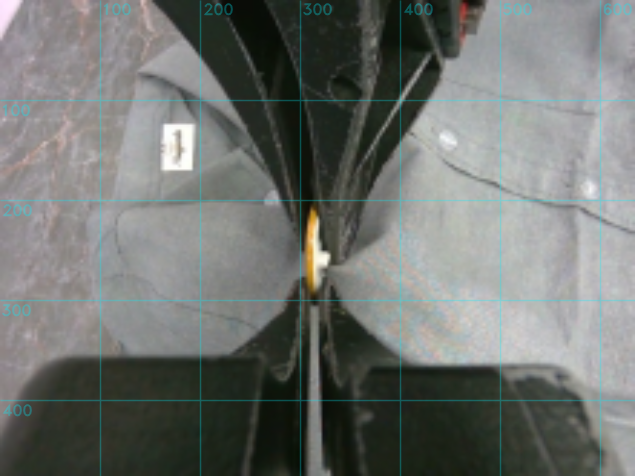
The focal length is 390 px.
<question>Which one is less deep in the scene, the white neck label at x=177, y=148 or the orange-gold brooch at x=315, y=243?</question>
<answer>orange-gold brooch</answer>
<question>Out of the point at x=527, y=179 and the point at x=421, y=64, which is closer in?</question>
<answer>point at x=421, y=64</answer>
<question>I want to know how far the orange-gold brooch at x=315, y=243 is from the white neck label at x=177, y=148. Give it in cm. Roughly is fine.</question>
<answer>18</answer>
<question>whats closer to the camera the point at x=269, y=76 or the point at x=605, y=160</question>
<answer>point at x=269, y=76</answer>
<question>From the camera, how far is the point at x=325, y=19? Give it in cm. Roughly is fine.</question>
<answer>7</answer>
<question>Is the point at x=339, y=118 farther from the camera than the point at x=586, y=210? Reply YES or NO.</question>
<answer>NO.</answer>
